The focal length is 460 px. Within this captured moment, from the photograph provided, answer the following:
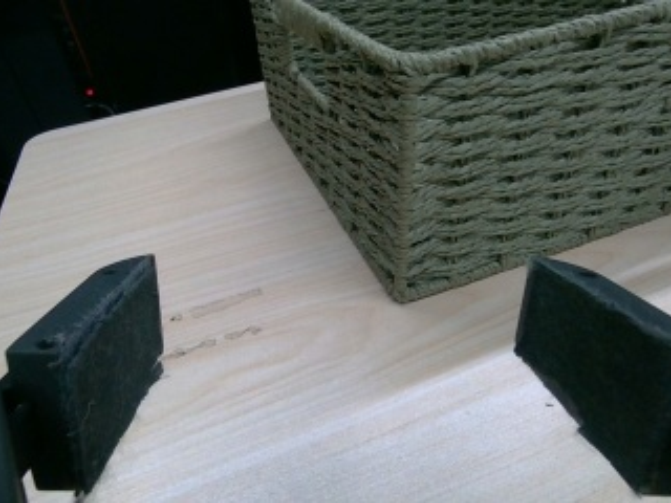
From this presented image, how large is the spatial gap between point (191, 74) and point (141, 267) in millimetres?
1156

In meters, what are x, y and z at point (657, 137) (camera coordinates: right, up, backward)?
(0.158, 0.056, -0.236)

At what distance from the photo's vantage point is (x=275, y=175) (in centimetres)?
34.4

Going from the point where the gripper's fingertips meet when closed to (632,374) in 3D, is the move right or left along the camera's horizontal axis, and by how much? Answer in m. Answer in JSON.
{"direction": "right", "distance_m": 0.046}

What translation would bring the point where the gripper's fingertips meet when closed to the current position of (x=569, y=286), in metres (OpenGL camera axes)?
(0.043, 0.001, 0.026)

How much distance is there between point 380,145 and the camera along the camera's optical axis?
0.202 meters

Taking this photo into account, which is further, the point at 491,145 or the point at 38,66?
the point at 38,66

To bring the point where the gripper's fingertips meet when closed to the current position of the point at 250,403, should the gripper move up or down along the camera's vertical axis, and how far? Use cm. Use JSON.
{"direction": "down", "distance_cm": 6.0}

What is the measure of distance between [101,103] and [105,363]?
1.204 m

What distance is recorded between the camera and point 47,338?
0.210 feet

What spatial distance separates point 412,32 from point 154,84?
873 millimetres

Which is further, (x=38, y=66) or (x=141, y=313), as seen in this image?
(x=38, y=66)

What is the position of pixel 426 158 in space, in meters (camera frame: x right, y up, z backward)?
(0.037, 0.038, -0.191)

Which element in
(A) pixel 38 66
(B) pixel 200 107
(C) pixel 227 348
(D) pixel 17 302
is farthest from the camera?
(A) pixel 38 66

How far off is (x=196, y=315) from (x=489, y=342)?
149 mm

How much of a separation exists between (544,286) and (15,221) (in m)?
0.364

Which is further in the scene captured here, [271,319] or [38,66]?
[38,66]

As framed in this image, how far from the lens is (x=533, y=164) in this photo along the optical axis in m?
0.215

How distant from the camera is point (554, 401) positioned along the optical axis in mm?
193

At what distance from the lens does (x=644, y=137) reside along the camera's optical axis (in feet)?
0.762

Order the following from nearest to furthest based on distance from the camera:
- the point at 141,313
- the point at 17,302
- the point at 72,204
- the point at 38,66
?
the point at 141,313 < the point at 17,302 < the point at 72,204 < the point at 38,66

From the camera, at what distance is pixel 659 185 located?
258 millimetres

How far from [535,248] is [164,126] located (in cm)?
34.2

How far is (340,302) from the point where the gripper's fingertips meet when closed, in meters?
0.130

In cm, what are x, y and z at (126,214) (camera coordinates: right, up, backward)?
(-15.1, 2.6, -31.8)

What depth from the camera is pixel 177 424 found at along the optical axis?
7.60 inches

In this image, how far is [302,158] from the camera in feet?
1.119
